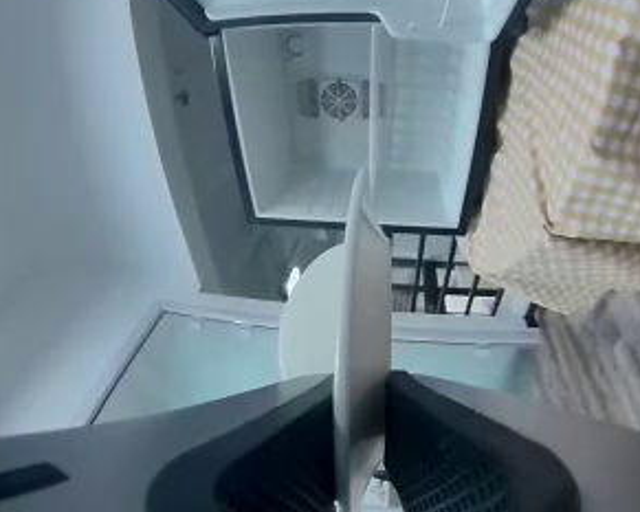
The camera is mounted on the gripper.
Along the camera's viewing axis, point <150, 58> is 5 ft out.
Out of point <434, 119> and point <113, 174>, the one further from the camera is point <113, 174>.
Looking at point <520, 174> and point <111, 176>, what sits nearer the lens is point <520, 174>.
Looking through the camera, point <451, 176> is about 2 ft away.
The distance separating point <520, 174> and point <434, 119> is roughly 1 ft.
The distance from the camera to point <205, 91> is 9 ft.
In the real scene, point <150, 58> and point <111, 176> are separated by 3 ft, point to point.
